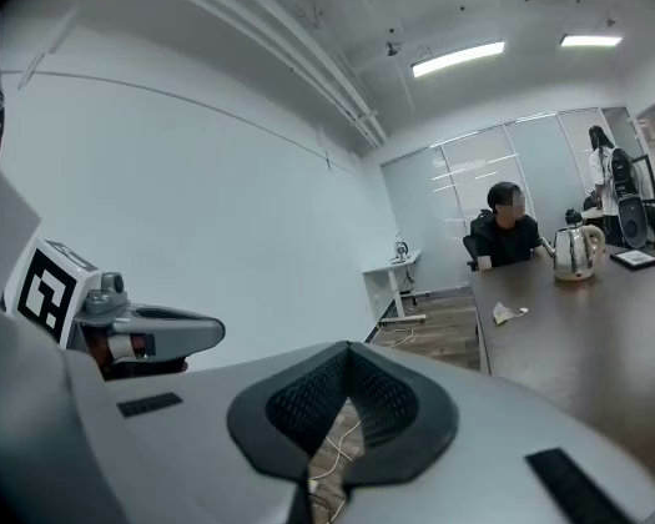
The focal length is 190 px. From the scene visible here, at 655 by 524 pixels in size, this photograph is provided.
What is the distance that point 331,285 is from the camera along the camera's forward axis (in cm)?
168.8

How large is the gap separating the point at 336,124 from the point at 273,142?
5.571 ft

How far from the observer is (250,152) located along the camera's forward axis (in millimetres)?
1221

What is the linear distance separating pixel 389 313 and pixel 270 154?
7.997 feet

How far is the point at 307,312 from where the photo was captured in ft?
4.587

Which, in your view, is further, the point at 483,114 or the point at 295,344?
the point at 483,114

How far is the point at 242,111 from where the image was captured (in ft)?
3.893

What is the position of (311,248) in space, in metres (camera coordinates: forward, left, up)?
(1.574, 0.137, 0.109)

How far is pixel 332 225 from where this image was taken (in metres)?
1.900

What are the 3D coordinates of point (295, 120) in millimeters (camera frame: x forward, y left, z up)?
(1712, 381, 1490)

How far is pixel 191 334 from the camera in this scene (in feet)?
0.483

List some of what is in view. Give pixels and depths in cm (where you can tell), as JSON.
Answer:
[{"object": "kettle", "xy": [575, 250]}, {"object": "small white desk", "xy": [396, 277]}, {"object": "tea bag", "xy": [500, 315], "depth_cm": 38.6}]

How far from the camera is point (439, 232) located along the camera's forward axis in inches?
105.53

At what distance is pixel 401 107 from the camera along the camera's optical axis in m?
2.535

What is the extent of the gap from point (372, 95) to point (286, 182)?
256.1cm

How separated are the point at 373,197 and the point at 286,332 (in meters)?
2.673

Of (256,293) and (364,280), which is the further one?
(364,280)

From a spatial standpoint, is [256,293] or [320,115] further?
[320,115]
